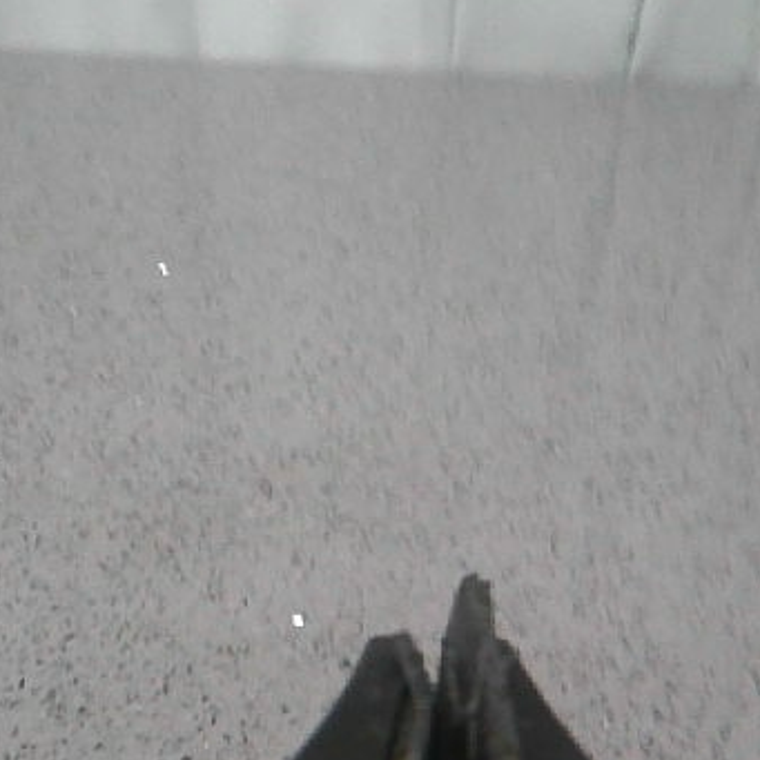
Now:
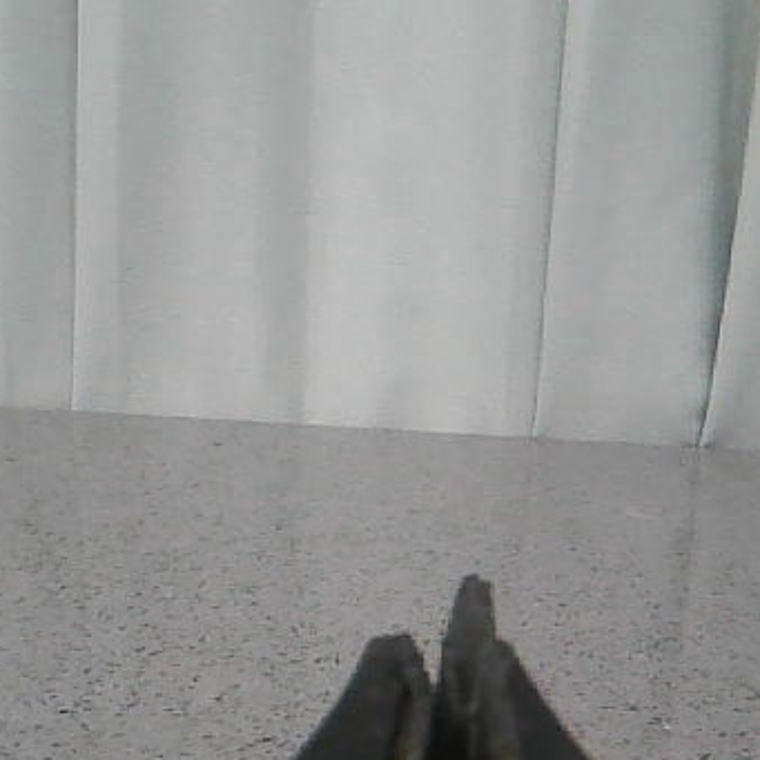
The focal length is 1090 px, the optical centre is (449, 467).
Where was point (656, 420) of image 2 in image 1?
[582, 49]
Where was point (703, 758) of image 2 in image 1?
[587, 487]
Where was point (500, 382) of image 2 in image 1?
[414, 7]
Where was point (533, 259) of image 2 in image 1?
out of view
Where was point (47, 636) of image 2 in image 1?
out of view
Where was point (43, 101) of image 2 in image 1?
out of view
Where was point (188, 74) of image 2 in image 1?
out of view
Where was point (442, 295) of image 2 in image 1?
out of view
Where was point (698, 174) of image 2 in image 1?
out of view
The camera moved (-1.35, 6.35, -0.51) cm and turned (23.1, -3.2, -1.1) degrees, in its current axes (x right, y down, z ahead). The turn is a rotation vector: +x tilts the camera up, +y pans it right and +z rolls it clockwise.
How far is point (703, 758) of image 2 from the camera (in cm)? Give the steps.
In image 1: (587, 487)
Lens distortion: small
With the camera's turn undone = (587, 487) rotated by (-23.1, 3.2, 1.1) degrees = (662, 962)
Shift in y = 962 - 758 = 204 px
Pixels from centre = 962 - 467 = 495 px
Depth = (focal length × move down - pixels from centre × move ahead) / shift = (1090 × 6.35 - 495 × (-0.51)) / 204 = (6921.5 - (-252.45)) / 204 = 7173.95 / 204 = 35.2 cm
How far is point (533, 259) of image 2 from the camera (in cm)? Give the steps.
In image 1: out of view, so can't triangulate
Depth ≈ 73.0 cm
